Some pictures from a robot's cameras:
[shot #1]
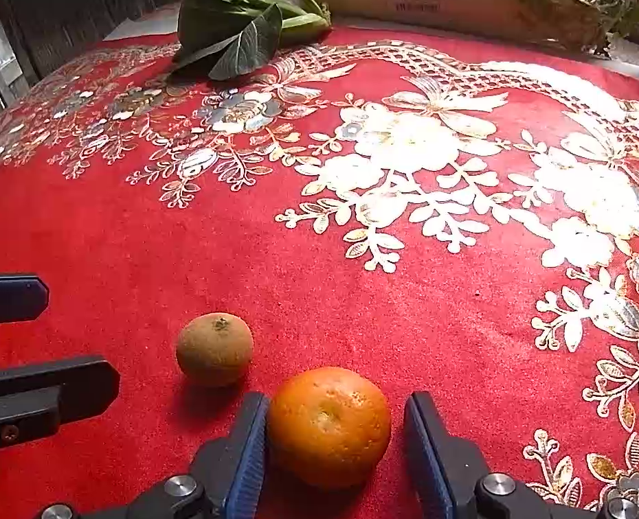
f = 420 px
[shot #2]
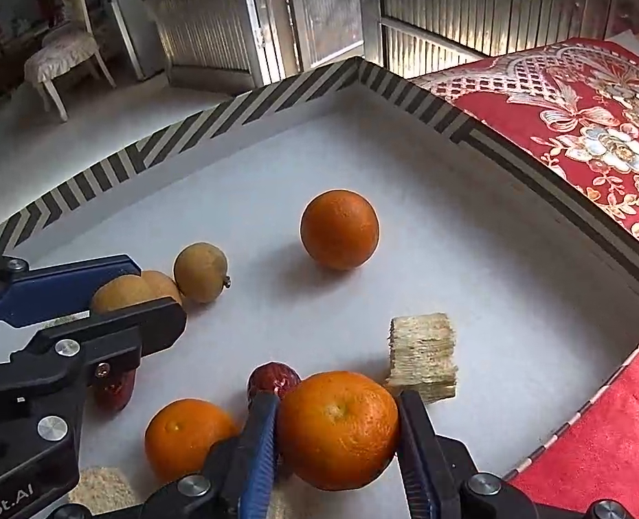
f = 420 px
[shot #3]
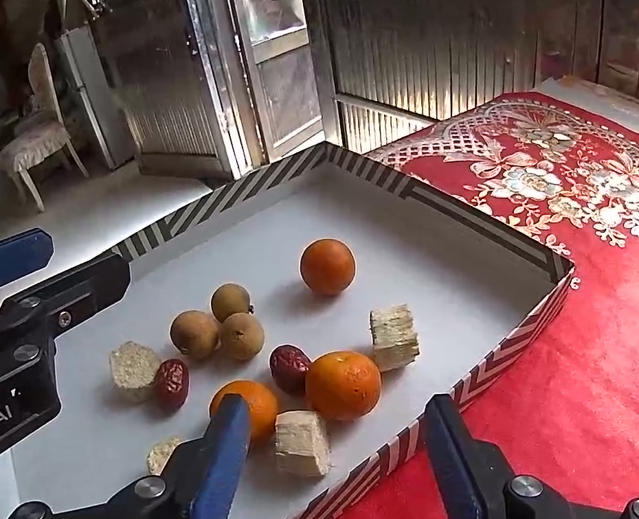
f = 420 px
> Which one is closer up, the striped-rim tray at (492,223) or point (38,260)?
point (38,260)
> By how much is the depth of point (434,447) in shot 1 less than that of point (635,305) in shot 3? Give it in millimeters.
124 millimetres
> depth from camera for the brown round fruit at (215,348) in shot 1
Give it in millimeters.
126 millimetres
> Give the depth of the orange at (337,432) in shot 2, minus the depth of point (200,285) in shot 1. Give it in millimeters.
-70 millimetres
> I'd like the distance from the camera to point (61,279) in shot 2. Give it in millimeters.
125 millimetres
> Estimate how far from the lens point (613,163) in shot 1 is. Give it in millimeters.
187 millimetres
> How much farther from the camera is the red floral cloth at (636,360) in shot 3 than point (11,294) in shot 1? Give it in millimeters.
55 millimetres
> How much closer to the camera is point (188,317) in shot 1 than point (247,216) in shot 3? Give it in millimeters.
173 millimetres
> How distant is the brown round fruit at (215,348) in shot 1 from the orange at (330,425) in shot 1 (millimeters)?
46 millimetres
